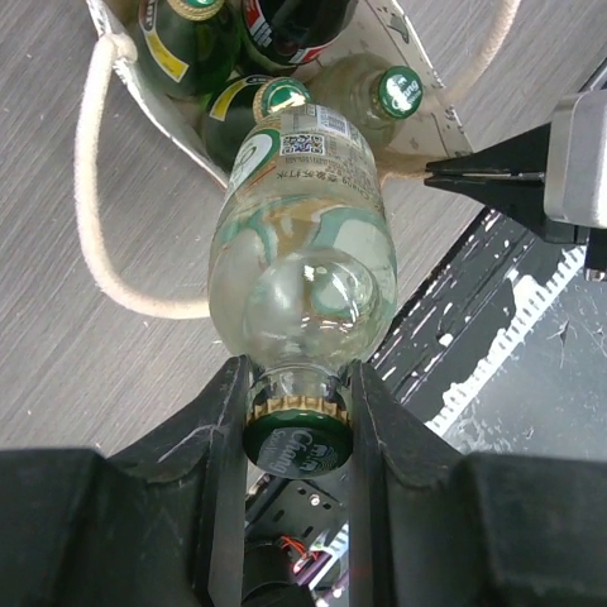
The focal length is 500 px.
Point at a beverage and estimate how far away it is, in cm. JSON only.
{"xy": [288, 32], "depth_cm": 26.9}
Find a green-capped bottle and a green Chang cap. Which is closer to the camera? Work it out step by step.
Green-capped bottle: pixel (229, 133), depth ~ 29.8 cm
Green Chang cap: pixel (400, 91), depth ~ 26.6 cm
Compare the depths: 26.6 < 29.8
Closer: green Chang cap
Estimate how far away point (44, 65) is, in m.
0.37
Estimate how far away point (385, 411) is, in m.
0.10
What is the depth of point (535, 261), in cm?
51.4
